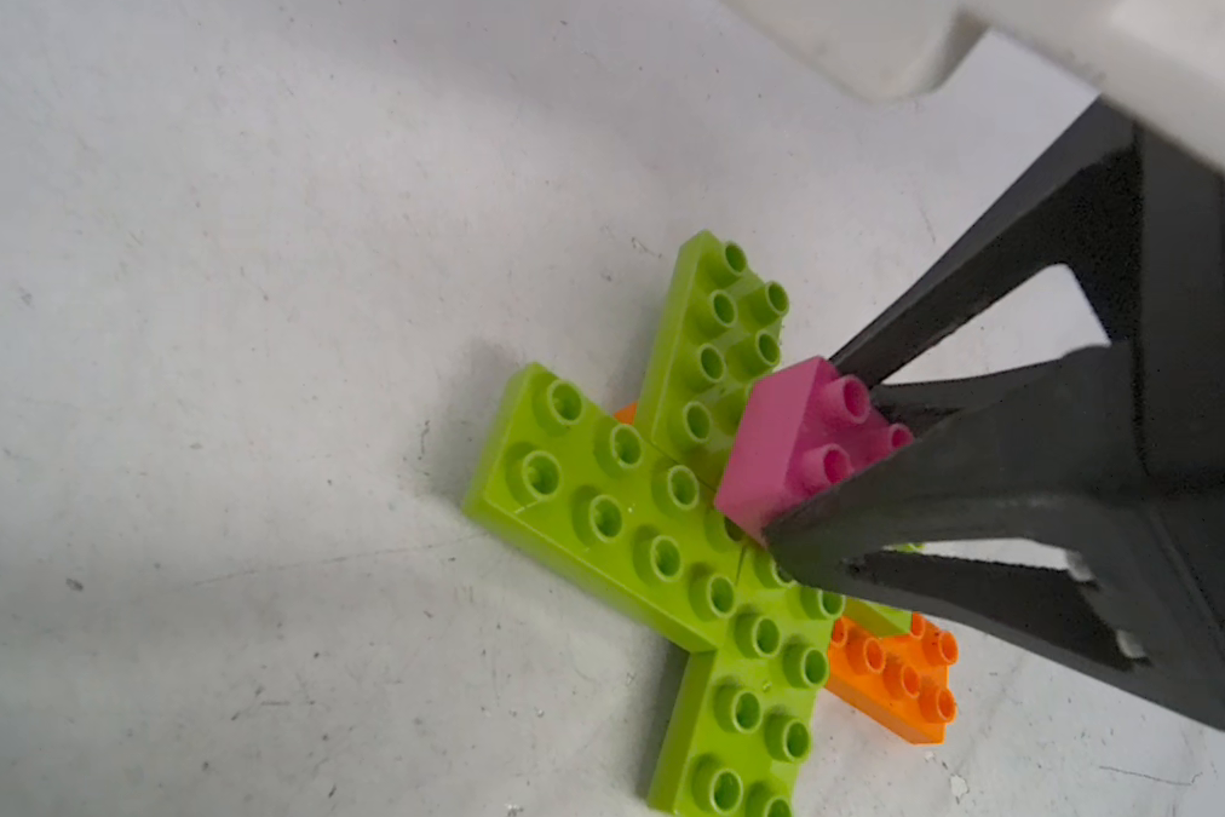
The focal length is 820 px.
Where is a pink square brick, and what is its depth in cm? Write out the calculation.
Location: (809, 437)
Edges: (719, 488), (866, 390)
Apparent size = sqrt((866 - 719)**2 + (488 - 390)**2) = 177 px
Physical size ~ 3.5 cm
Depth = focal length * physical size / apparent size = 820 * 3.5 / 177 = 16.2 cm
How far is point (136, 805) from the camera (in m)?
0.12
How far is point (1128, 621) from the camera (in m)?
0.12
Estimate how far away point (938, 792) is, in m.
0.24
